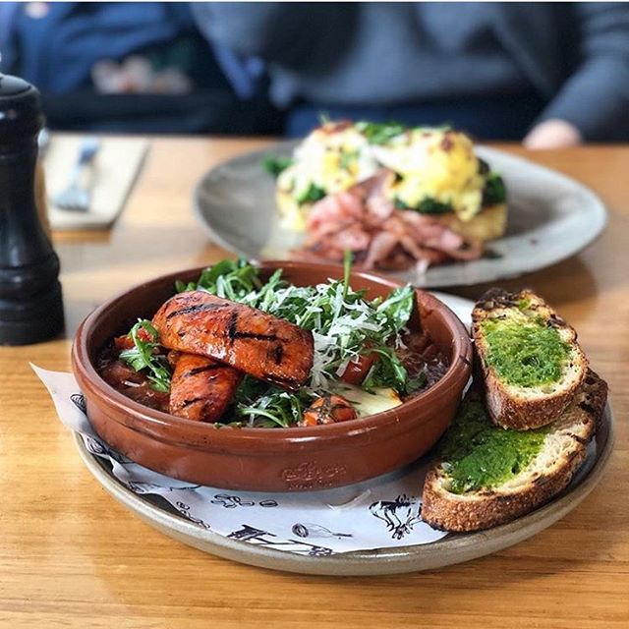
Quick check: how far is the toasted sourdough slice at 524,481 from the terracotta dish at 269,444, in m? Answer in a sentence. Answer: In the real scene, the toasted sourdough slice at 524,481 and the terracotta dish at 269,444 are separated by 0.128 meters, point to point.
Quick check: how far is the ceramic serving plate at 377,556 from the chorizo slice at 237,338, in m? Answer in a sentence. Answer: In the real scene, the ceramic serving plate at 377,556 and the chorizo slice at 237,338 are separated by 0.132 meters, point to point.
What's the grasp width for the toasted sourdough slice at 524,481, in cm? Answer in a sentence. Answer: The toasted sourdough slice at 524,481 has a width of 6.5 centimeters.
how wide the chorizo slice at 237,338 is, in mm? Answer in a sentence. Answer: The chorizo slice at 237,338 measures 31 millimeters across.
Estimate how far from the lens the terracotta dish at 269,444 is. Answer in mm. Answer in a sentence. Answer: The camera sees the terracotta dish at 269,444 at a depth of 714 millimeters.
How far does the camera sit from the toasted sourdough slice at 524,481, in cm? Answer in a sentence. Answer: Along the camera's viewing axis, the toasted sourdough slice at 524,481 is 73.5 centimeters out.
